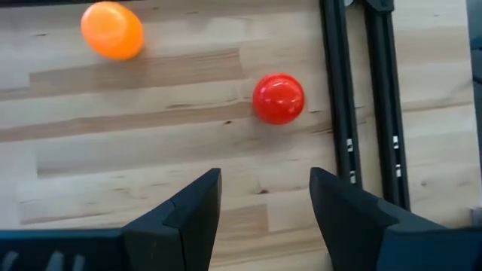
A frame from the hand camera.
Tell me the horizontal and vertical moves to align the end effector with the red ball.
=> Right: 0.02 metres, then up: 0.01 metres.
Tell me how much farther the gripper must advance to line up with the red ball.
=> 0.15 metres.
